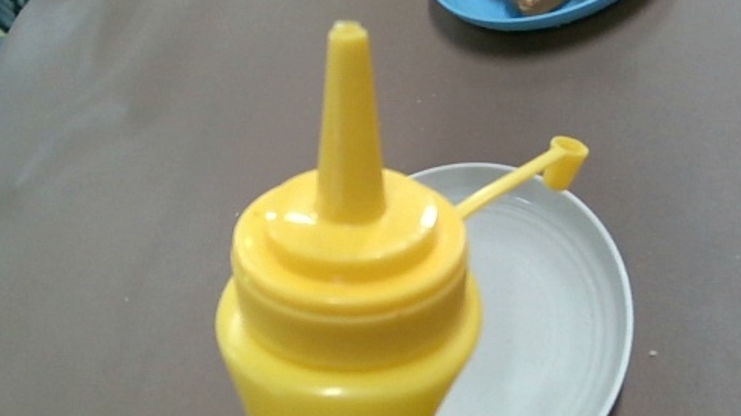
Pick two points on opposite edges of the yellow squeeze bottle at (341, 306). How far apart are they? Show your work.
Physical size ≈ 4.2 cm
Edge pixels: (231, 252), (461, 365)
Size in pixels = √((461 − 231)² + (365 − 252)²) = 256 px
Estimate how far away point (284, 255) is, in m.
0.090
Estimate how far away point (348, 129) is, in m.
0.088
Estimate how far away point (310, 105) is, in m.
0.494
